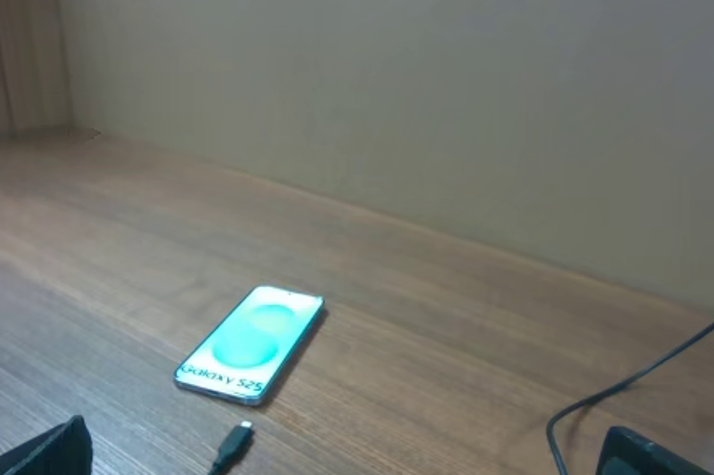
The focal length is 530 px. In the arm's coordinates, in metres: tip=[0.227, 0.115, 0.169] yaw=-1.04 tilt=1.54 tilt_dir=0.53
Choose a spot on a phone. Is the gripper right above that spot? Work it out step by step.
Phone: pixel (232, 365)
Going straight down, the gripper lands: below the picture
Error right in the picture ≈ -0.068 m
Error up in the picture ≈ 0.237 m
Picture right, in the arm's axes = (cos(yaw), sin(yaw)) = (cos(-1.04), sin(-1.04)) = (0.506, -0.862)
Picture up, in the arm's axes = (-sin(yaw), cos(yaw)) = (0.862, 0.506)
Move = error right × picture right + error up × picture up = -0.068 × (0.506, -0.862) + 0.237 × (0.862, 0.506) = (0.170, 0.179) m
Target = tip + move = (0.227, 0.115) + (0.170, 0.179) = (0.397, 0.294) m
Distance to move = √(0.170² + 0.179²) = 0.247 m
Lined up (within 0.02 m)? 0.247 ≥ 0.02, so no
